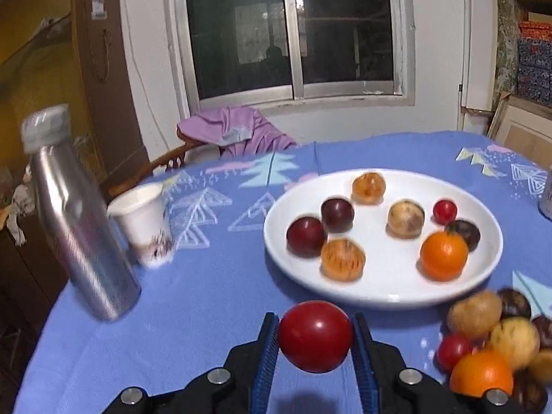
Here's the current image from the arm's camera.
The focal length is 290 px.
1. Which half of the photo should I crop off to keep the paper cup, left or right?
Right.
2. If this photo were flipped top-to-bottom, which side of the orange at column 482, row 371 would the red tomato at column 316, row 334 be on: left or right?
Left.
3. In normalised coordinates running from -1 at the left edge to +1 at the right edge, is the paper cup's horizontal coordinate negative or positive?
Negative.
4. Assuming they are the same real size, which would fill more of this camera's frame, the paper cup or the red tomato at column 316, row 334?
The red tomato.
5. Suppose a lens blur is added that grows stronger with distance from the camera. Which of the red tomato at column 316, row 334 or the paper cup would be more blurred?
The paper cup.
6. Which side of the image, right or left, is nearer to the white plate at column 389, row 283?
Right.
